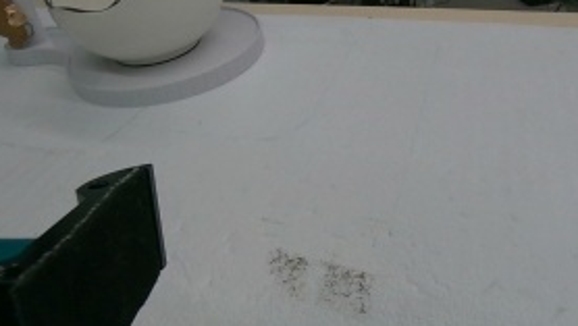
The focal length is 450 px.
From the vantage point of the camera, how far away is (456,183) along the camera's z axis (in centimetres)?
23.7

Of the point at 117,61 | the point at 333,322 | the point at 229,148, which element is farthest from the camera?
the point at 117,61

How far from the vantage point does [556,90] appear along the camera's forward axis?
29.0 cm

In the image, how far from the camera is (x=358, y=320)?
185 millimetres

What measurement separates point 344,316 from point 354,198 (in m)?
0.070

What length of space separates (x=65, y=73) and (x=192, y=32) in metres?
0.139

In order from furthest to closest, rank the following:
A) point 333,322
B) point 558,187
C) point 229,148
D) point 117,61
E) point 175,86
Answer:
point 117,61, point 175,86, point 229,148, point 558,187, point 333,322

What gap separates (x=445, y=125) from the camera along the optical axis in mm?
277

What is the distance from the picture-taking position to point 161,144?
30.7cm

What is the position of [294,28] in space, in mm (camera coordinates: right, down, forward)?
(6, -127, 426)

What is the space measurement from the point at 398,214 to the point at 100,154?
19.8 centimetres

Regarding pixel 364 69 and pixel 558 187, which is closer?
pixel 558 187

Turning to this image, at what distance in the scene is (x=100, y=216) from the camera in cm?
7.6

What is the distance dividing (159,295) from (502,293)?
0.151 meters

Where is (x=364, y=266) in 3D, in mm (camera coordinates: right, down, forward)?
(35, 48, 205)

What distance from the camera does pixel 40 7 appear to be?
594 millimetres

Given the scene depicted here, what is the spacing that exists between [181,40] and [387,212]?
0.220 metres

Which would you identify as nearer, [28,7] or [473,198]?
[473,198]

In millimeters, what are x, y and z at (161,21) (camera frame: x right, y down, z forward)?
(-91, -101, 332)

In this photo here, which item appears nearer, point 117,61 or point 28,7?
point 117,61

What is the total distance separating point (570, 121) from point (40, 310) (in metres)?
0.291

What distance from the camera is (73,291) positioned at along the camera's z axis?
0.068 metres

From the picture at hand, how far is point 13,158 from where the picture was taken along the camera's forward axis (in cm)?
31.8
